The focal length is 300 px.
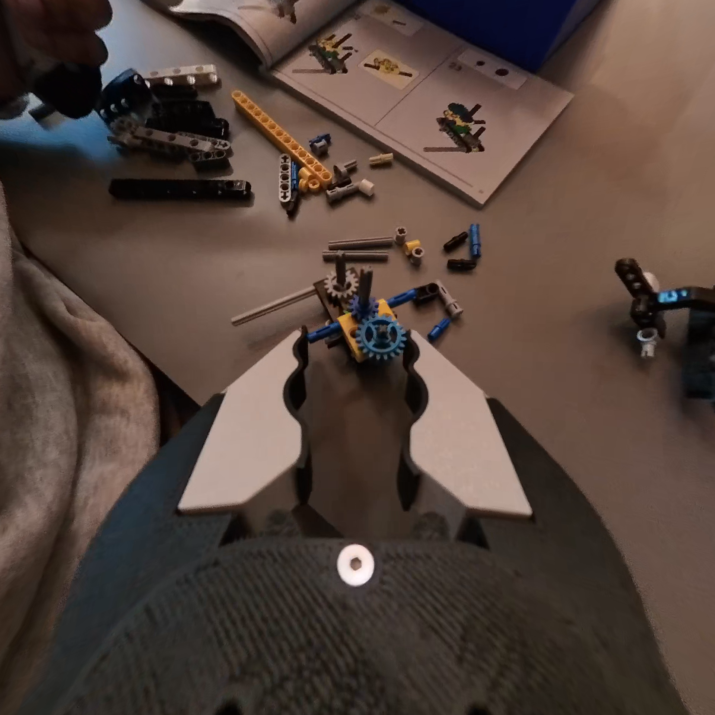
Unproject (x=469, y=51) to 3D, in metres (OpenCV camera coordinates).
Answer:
(0.088, -0.238, 0.234)

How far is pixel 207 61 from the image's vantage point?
0.759 feet

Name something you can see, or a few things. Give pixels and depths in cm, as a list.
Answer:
- small gear build (366, 325): 13.0 cm
- light grey sleeve (58, 387): 14.5 cm
- grey table (561, 406): 15.9 cm

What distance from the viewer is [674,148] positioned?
212mm

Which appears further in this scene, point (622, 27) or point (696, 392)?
point (622, 27)

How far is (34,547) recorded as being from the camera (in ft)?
0.353

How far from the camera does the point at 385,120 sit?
211 millimetres

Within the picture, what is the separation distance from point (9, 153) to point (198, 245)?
0.155 metres

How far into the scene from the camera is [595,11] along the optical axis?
25.5cm

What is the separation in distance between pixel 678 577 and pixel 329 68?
1.209 ft

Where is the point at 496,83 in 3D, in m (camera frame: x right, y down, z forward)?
(0.104, -0.205, 0.224)

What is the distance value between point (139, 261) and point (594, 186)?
29.7 centimetres

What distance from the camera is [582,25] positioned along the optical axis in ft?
0.819

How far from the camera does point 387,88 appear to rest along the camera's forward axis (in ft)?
0.723

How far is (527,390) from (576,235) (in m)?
0.110

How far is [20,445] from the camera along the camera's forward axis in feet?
0.391

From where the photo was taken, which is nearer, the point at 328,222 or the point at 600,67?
the point at 328,222

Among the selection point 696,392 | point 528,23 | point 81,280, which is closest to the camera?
point 696,392
